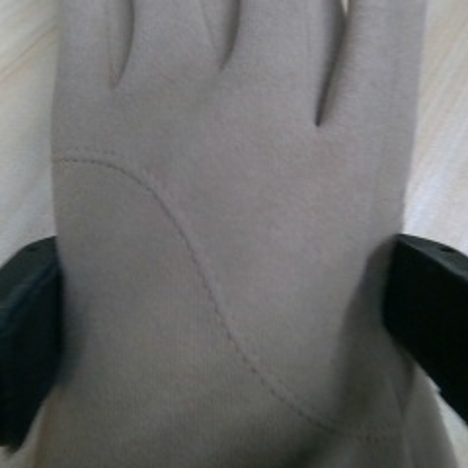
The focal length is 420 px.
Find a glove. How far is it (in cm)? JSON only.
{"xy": [233, 133], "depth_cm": 9.7}
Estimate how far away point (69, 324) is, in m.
0.086
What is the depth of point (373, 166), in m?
0.100
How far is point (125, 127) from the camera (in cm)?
9.9
